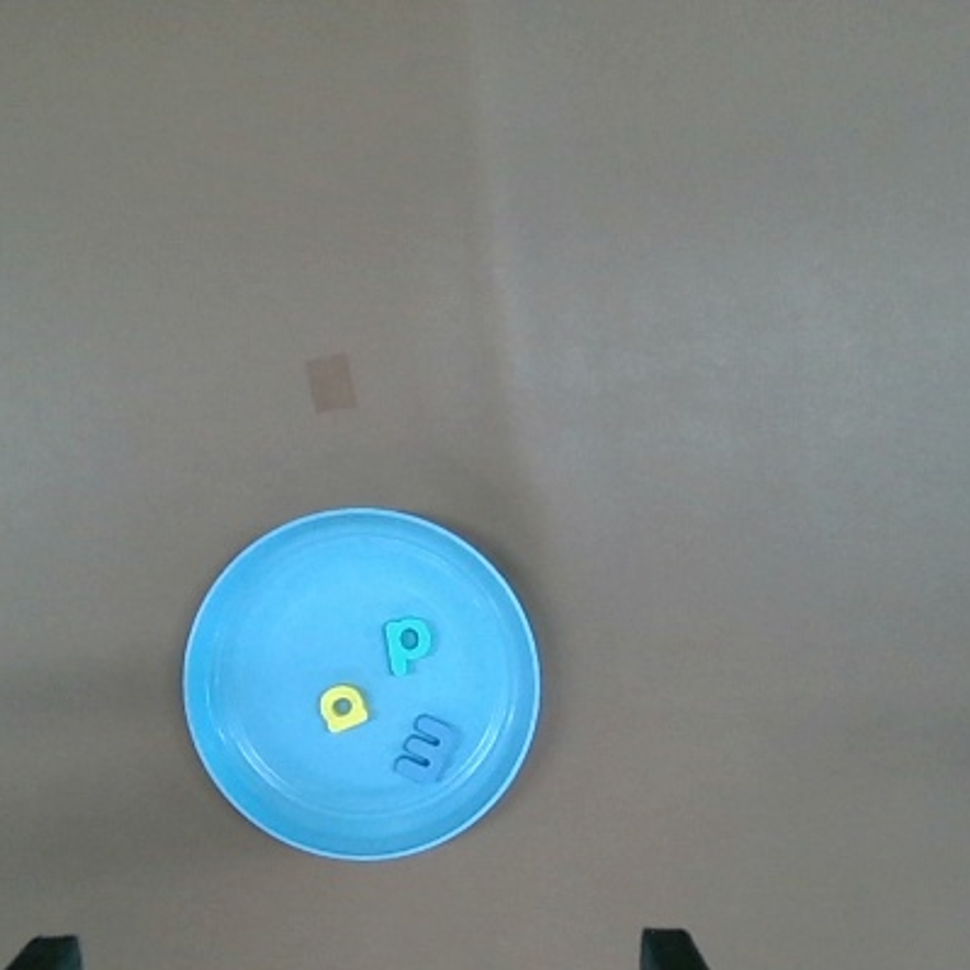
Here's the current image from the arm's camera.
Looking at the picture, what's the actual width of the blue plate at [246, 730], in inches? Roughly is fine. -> 8
